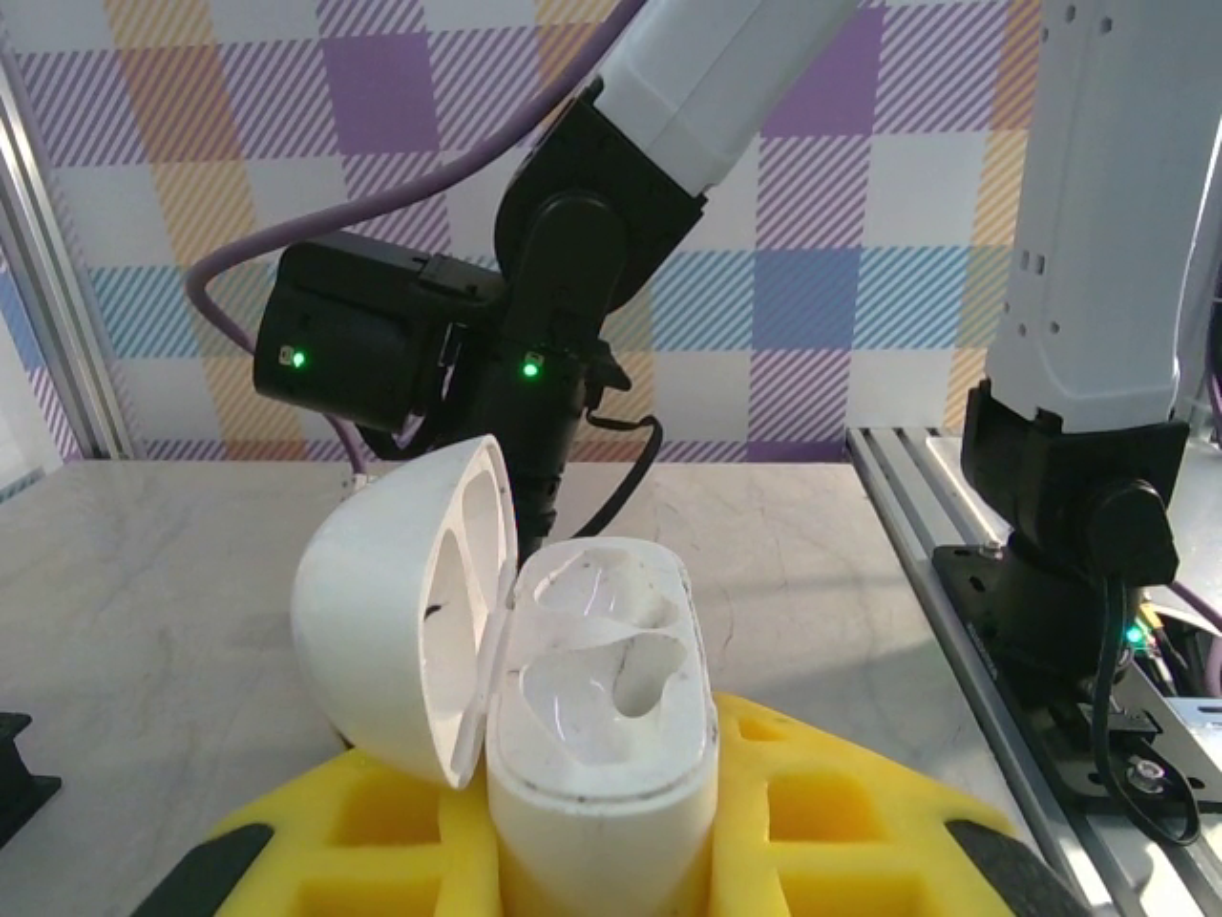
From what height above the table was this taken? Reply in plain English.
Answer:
It's 27.7cm up.
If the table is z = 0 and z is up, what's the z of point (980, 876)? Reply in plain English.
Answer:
Its height is 22.5cm.
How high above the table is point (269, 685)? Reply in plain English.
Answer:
It's 0.0cm up.
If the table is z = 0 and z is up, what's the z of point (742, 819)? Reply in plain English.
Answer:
It's 22.4cm up.
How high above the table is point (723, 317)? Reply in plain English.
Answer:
Its height is 10.4cm.
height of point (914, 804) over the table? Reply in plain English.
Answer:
Its height is 22.3cm.
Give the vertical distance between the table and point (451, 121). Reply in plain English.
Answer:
It's 27.1cm up.
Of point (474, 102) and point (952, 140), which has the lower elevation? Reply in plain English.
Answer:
It's point (952, 140).
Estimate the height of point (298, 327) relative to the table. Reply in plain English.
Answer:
Its height is 20.9cm.
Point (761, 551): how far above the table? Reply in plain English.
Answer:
Its height is 0.0cm.
